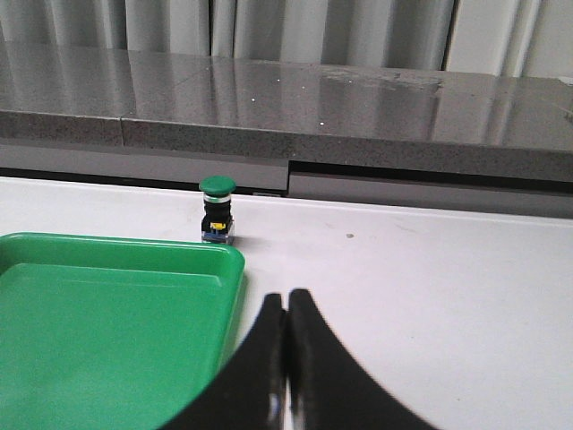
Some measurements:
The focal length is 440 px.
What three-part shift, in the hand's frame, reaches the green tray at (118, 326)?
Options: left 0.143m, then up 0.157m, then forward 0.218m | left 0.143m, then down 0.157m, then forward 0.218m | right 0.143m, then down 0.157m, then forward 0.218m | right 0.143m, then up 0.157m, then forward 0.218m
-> left 0.143m, then down 0.157m, then forward 0.218m
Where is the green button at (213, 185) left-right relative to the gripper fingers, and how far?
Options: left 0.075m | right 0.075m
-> left 0.075m
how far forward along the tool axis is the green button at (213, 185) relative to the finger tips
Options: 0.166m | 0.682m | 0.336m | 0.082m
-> 0.336m
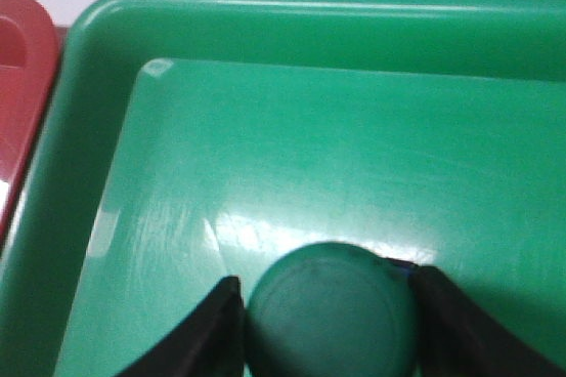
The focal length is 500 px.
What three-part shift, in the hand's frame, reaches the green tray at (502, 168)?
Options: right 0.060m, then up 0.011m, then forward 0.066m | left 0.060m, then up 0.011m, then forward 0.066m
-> right 0.060m, then up 0.011m, then forward 0.066m
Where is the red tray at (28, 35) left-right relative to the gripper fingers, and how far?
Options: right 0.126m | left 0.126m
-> left 0.126m
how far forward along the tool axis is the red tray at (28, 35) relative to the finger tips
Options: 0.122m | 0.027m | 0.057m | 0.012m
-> 0.122m
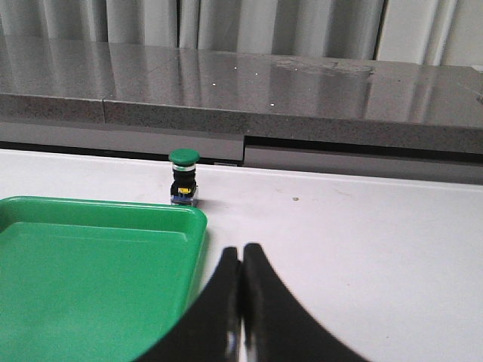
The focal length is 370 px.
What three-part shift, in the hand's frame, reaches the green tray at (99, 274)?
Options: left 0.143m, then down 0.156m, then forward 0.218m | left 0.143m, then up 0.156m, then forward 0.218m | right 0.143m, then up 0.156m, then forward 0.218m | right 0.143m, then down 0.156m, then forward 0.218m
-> left 0.143m, then down 0.156m, then forward 0.218m
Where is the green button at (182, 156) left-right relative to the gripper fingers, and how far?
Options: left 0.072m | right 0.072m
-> left 0.072m
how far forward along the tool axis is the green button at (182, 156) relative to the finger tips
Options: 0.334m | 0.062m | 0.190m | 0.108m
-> 0.334m
